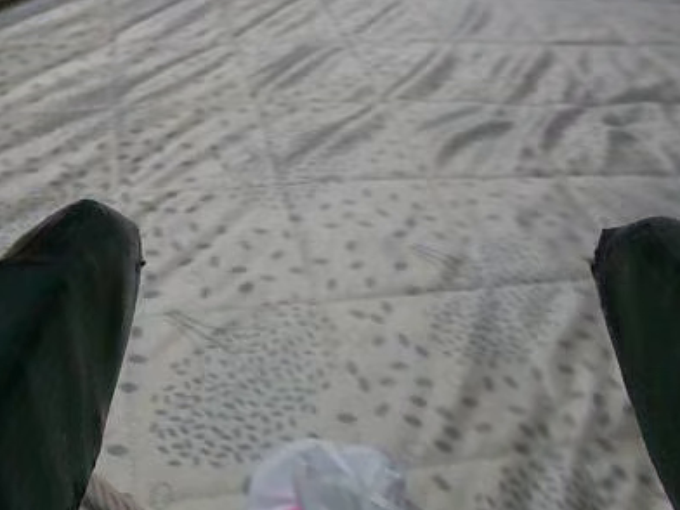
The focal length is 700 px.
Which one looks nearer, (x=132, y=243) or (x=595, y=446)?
(x=132, y=243)

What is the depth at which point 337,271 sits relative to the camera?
0.39 meters

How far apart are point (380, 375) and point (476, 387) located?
1.83 inches

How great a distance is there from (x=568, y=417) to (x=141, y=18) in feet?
1.52

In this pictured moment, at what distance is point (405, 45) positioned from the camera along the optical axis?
1.980ft

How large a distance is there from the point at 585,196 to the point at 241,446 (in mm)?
292

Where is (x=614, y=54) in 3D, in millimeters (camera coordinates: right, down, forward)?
(252, -184, 644)

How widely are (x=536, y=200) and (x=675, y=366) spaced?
39.4 cm

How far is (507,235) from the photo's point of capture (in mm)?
435

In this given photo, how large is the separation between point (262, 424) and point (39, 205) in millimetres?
193

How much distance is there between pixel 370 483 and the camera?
0.27m

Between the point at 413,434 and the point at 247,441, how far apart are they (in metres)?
0.07

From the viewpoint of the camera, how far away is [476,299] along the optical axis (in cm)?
39.1

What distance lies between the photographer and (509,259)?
419 millimetres

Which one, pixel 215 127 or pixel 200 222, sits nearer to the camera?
pixel 200 222

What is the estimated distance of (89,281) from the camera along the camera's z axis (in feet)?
0.26

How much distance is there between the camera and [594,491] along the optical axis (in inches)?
12.46

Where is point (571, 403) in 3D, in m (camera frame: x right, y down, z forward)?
(0.111, 0.071, 0.349)

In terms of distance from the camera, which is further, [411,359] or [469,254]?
[469,254]

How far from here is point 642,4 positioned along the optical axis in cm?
74.1

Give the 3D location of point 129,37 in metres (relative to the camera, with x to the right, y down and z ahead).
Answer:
(-0.173, -0.177, 0.559)

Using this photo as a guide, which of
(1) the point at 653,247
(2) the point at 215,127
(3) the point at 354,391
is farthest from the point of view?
(2) the point at 215,127

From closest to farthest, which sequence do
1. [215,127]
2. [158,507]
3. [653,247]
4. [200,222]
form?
[653,247] < [158,507] < [200,222] < [215,127]
